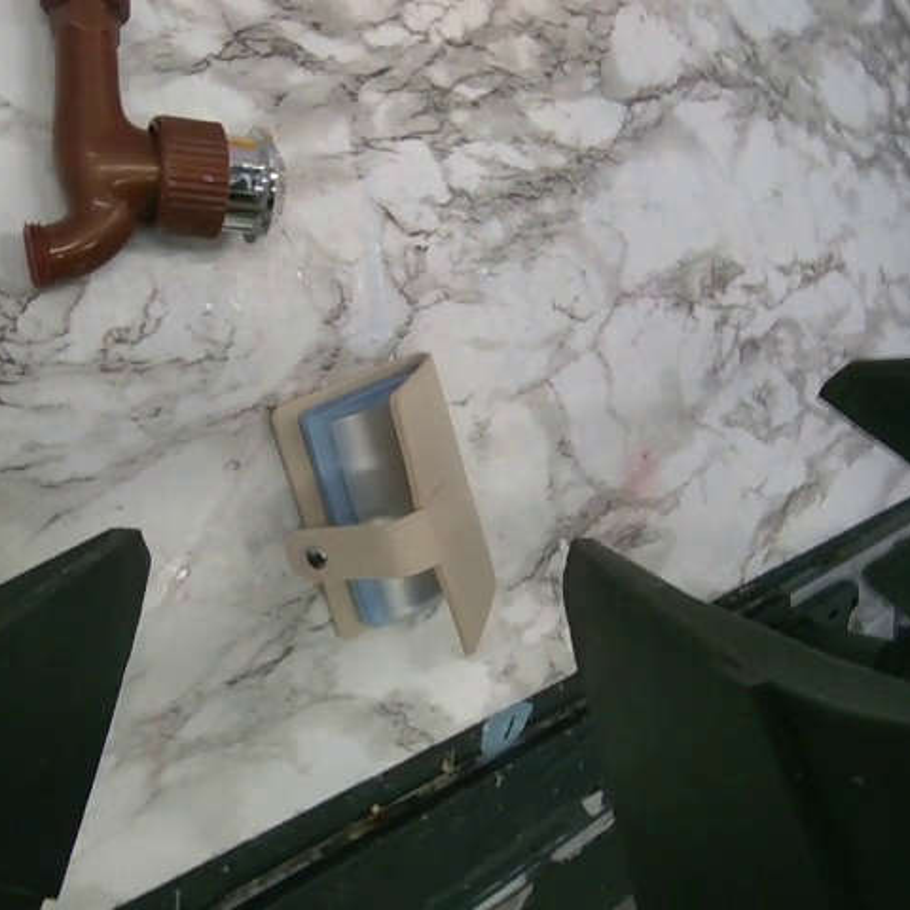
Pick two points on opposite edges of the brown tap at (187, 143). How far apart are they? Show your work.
Real size ~ 6.8 cm
Edges: (54, 143), (272, 143)
Size in pixels = 272 - 54 = 218 px
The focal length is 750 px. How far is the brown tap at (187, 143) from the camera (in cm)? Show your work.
Distance from the camera = focal length * real size / size in pixels = 750 * 6.8 / 218 = 23.4 cm
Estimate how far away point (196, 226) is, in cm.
24.4
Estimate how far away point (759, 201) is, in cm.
48.8
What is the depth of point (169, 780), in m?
0.276
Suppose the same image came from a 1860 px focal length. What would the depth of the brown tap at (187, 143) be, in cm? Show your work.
Distance from the camera = focal length * real size / size in pixels = 1860 * 6.8 / 218 = 58.0 cm
